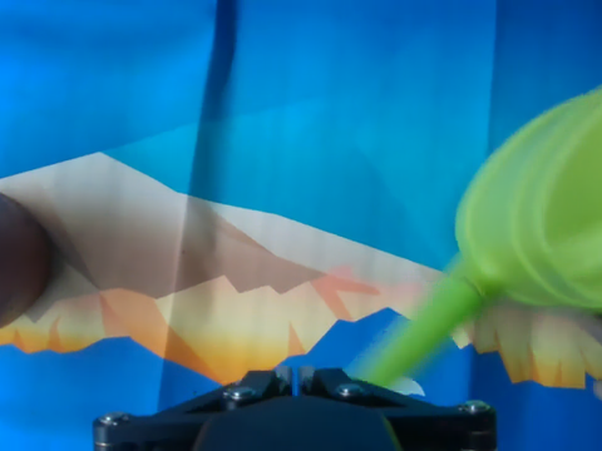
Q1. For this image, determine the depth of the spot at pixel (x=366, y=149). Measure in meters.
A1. 0.437

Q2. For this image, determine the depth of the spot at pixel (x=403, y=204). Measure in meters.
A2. 0.434

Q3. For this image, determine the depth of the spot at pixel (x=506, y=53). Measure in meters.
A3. 0.437

